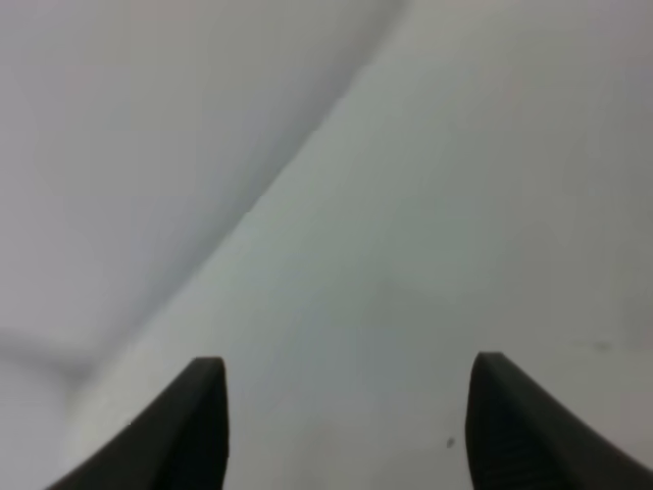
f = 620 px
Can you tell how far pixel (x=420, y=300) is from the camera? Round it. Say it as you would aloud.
Thirty-one centimetres
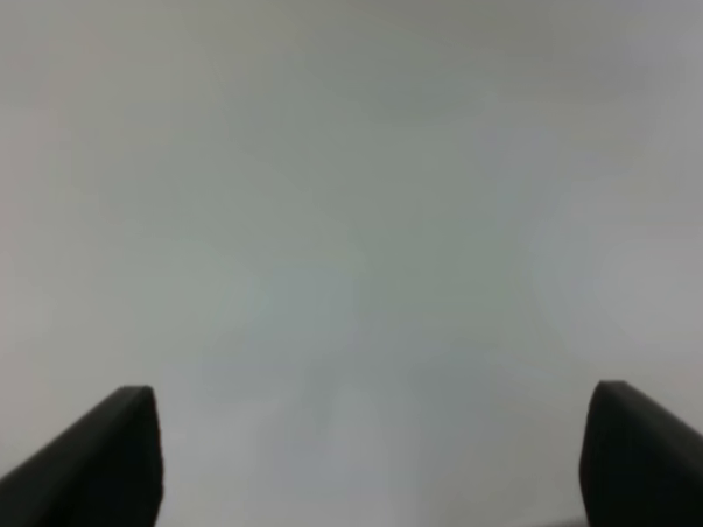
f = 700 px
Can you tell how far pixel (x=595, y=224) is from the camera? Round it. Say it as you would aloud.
Twenty-six centimetres
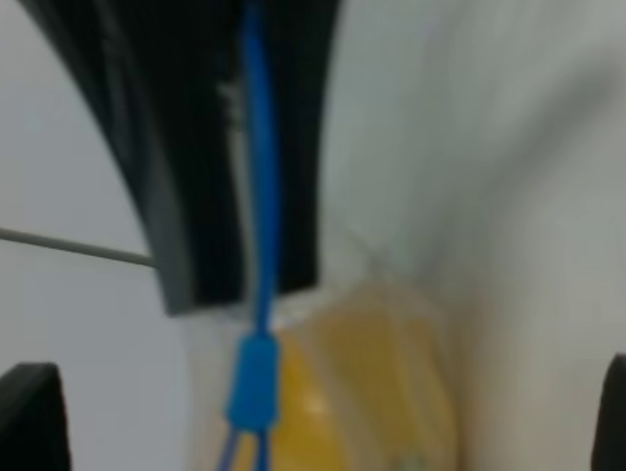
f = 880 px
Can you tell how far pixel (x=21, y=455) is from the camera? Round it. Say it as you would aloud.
Eleven centimetres
